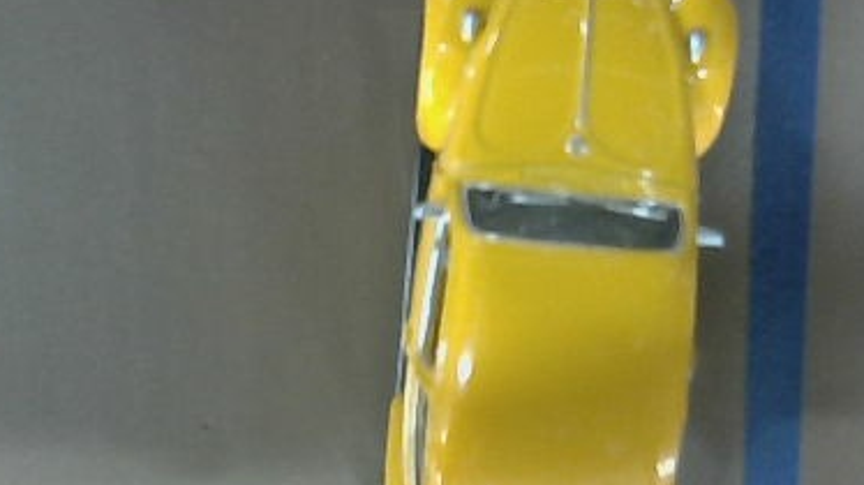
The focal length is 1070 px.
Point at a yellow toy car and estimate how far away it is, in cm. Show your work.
Location: (578, 17)
Edges: (409, 264), (694, 288)
Size in pixels = √((694 - 409)² + (288 - 264)²) = 286 px
Real size ≈ 4.1 cm
Distance from the camera = focal length · real size / size in pixels = 1070 · 4.1 / 286 = 15.3 cm
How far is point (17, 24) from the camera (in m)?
0.178
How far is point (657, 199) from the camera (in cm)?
14.5
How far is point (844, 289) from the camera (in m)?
0.189
